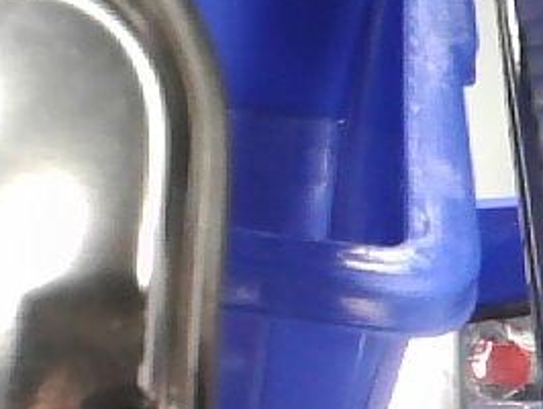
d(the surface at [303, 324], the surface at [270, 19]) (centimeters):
31.7
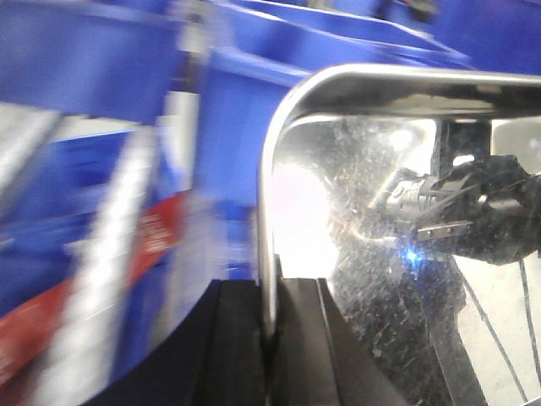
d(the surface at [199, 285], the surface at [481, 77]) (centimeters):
31.8
